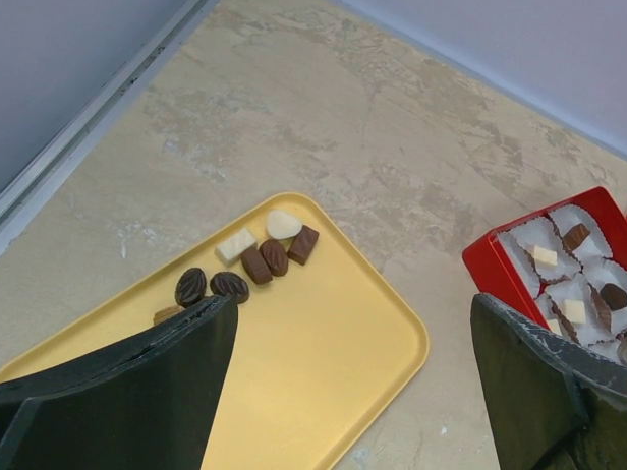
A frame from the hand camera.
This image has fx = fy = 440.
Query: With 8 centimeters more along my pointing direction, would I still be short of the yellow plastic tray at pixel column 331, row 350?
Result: Yes
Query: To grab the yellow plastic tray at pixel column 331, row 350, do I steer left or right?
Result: Left
